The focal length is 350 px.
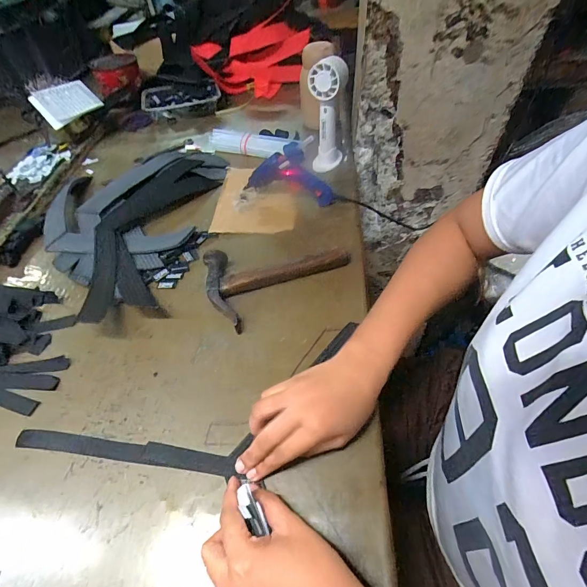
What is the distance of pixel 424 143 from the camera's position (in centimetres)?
53.5

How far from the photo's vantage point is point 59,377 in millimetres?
398

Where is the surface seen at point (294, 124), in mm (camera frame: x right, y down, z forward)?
(2, -369, 760)

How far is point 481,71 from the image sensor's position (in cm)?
45.1

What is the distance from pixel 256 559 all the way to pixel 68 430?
0.24 metres

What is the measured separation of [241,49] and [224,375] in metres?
0.80

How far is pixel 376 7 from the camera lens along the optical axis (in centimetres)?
41.6

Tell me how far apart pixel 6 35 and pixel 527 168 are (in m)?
1.11

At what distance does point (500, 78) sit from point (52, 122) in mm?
747

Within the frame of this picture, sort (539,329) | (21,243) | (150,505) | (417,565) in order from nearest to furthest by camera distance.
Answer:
(539,329) → (150,505) → (417,565) → (21,243)

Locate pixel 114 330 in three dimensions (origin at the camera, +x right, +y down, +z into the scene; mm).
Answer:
(-223, 46, 433)

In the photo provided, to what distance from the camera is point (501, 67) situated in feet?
1.47

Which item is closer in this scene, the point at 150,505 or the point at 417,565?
the point at 150,505

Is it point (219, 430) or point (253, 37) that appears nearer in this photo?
point (219, 430)

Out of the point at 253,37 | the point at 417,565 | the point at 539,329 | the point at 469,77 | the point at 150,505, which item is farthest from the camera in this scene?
the point at 253,37

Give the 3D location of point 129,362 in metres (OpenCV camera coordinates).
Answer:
(-0.191, 0.080, 0.405)

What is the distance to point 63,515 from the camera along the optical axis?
0.31m

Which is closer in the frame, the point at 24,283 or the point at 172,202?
the point at 24,283

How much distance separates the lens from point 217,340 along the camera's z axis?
414 millimetres

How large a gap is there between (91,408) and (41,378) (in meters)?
0.08

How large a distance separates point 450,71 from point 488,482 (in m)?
0.47

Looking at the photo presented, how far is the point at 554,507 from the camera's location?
0.646 feet

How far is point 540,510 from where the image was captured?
0.20 meters
